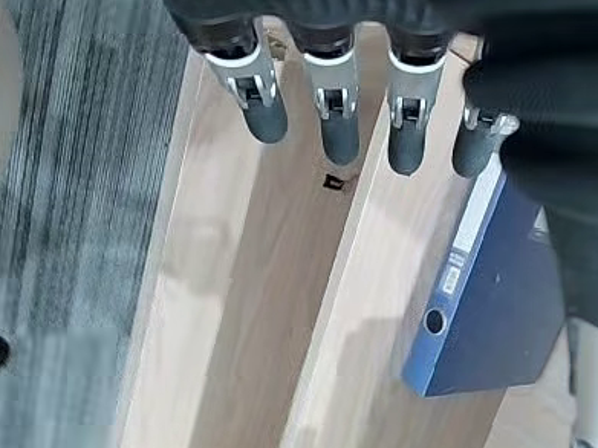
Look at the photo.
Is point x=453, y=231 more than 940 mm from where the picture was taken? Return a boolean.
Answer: false
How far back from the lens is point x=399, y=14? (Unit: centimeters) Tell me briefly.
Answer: The camera sees point x=399, y=14 at a depth of 7.7 cm.
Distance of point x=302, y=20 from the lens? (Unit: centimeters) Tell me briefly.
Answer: The z-distance from the camera to point x=302, y=20 is 8.7 cm.
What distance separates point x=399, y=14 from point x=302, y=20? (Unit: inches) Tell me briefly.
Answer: In the real scene, point x=399, y=14 and point x=302, y=20 are separated by 0.7 in, point to point.
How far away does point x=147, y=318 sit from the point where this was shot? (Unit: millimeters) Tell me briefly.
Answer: Seen from the camera, point x=147, y=318 lies at a depth of 730 mm.
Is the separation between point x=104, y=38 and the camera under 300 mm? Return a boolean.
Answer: false
